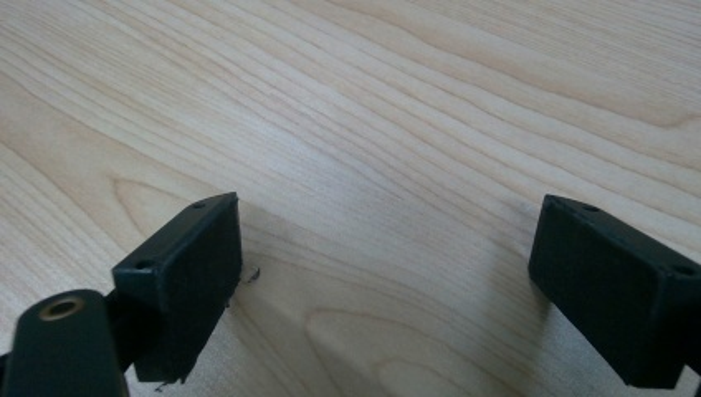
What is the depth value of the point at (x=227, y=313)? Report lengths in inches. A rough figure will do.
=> 4 in.
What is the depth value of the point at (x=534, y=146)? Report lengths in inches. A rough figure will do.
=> 5 in.
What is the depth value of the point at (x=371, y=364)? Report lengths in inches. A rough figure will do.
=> 4 in.
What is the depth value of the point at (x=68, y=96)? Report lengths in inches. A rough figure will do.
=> 5 in.
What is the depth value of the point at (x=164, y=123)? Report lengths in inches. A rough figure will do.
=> 5 in.
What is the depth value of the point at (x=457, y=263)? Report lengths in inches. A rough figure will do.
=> 4 in.
